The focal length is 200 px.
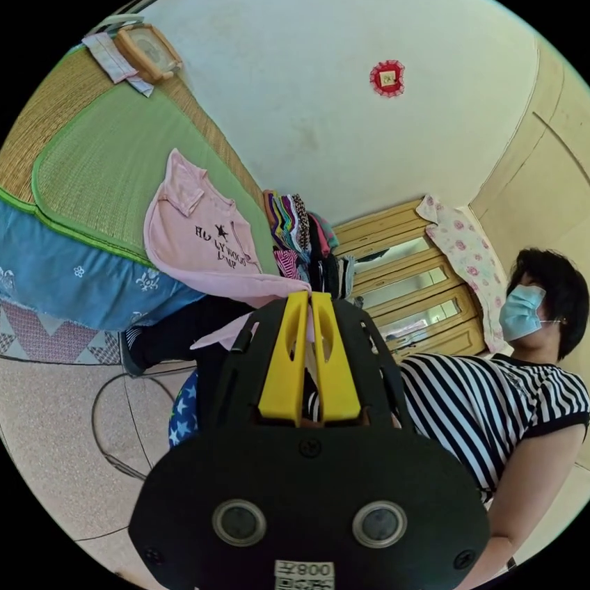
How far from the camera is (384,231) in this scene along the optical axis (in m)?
2.12

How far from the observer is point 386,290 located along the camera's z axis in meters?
2.03

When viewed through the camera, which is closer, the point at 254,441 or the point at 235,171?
the point at 254,441

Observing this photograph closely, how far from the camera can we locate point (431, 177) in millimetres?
1700

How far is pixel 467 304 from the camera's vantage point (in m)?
1.68

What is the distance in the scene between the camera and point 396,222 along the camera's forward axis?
6.891ft

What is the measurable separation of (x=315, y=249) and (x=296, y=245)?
1.080ft

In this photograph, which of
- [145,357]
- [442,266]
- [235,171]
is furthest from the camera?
[442,266]

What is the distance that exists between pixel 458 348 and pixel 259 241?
2.25m

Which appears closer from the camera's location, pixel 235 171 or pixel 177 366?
pixel 177 366

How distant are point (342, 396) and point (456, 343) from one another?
7.945ft

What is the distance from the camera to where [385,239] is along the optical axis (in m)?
2.10

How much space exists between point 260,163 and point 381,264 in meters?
1.62

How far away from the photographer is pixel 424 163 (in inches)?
59.44

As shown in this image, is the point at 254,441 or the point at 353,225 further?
the point at 353,225

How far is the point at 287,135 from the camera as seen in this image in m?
1.15

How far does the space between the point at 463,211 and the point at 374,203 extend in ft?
5.95

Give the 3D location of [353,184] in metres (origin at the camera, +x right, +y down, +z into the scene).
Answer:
(0.574, -1.117, 1.753)

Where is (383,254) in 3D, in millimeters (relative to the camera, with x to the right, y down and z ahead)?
(1023, -471, 2114)

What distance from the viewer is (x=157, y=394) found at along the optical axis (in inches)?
32.23

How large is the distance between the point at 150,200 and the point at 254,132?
108.1 centimetres

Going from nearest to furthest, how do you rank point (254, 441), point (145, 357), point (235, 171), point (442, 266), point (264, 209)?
point (254, 441), point (145, 357), point (235, 171), point (264, 209), point (442, 266)

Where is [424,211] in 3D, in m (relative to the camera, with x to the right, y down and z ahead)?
(1.579, -1.054, 1.973)
